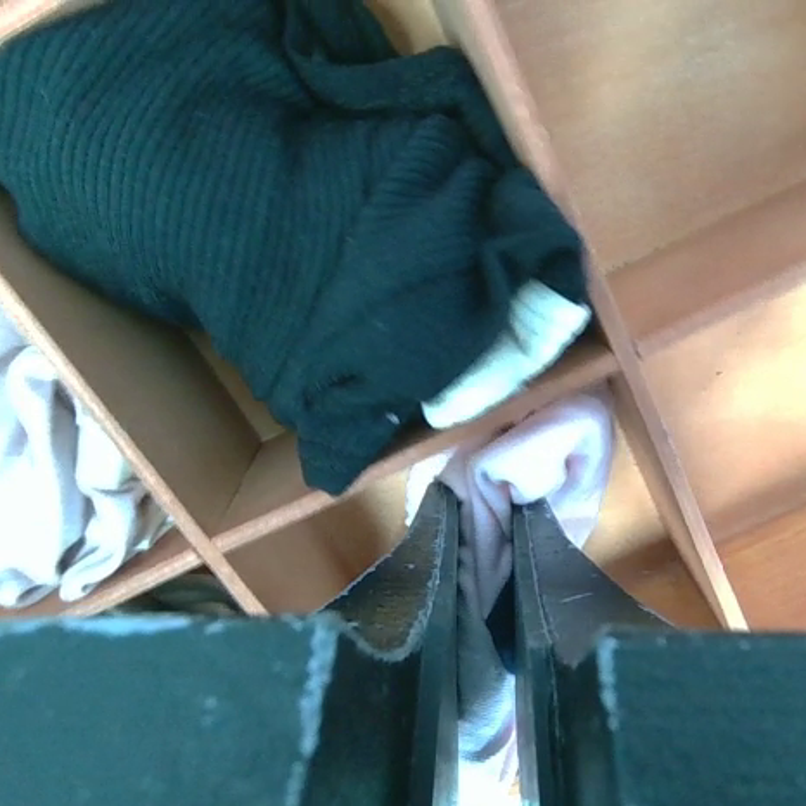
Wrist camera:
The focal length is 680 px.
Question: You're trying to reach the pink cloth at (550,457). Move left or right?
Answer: It's right for the pink cloth at (550,457).

